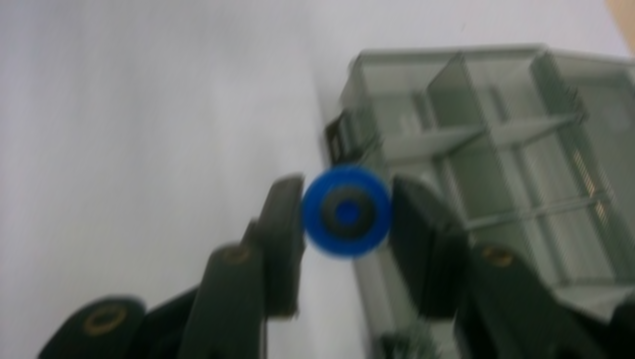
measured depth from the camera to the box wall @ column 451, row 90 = 19.8 centimetres
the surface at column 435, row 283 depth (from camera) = 7.0 centimetres
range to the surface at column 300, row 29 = 21.8 centimetres
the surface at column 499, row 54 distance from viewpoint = 19.8 centimetres
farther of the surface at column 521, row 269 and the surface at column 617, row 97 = the surface at column 617, row 97
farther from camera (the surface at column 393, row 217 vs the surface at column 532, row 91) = the surface at column 532, row 91
